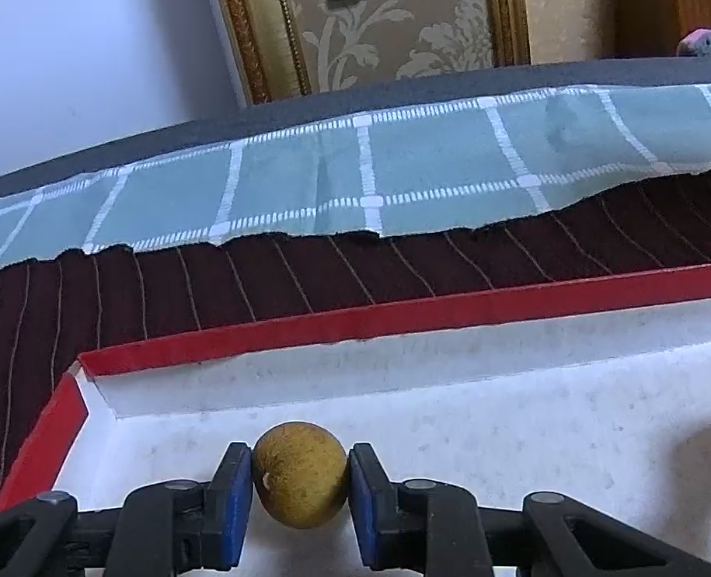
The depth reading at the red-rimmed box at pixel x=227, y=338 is 19.5 centimeters.
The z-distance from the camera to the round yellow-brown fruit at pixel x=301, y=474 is 13.8 centimeters.
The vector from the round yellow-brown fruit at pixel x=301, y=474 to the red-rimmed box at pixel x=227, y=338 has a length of 7.1 centimeters.
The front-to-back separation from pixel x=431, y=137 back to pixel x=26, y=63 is 27.4 centimeters.
